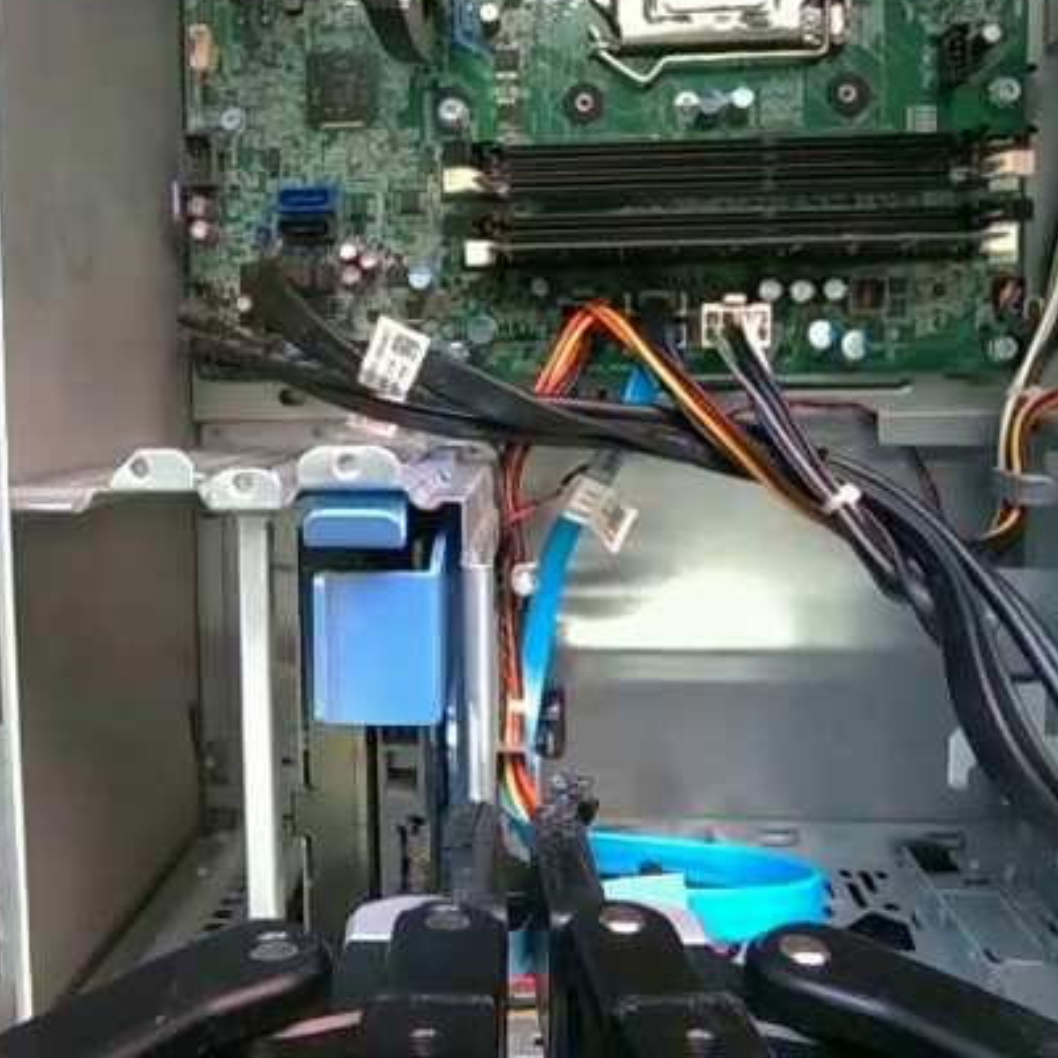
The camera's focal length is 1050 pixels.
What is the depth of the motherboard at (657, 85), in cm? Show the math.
True size ≈ 24.3 cm
Edge pixels: (188, 85), (1025, 85)
Apparent size = 1025 - 188 = 837 px
Distance = focal length · true size / apparent size = 1050 · 24.3 / 837 = 30.5 cm
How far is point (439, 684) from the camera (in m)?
0.178
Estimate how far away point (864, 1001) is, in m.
0.101
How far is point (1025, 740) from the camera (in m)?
0.204
